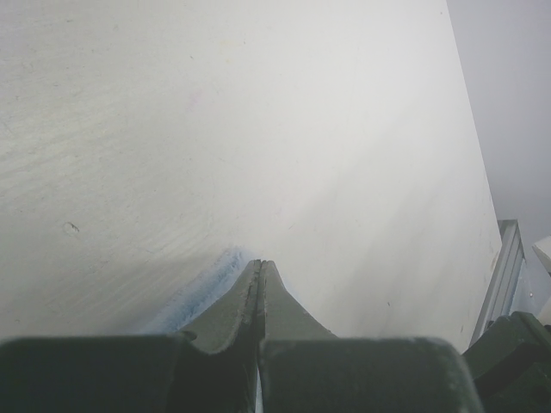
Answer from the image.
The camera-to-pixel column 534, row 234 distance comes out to 539 mm.
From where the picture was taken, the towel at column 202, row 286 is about 149 mm away.
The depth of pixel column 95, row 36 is 123 mm.
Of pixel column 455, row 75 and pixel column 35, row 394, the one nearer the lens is pixel column 35, row 394.
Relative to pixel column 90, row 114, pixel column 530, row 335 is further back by 50 mm.
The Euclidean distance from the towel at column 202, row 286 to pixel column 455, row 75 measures 391 mm.
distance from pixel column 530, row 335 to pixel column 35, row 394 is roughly 212 mm
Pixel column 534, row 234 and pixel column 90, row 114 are 642 mm apart.
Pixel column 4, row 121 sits 104 mm from the camera.
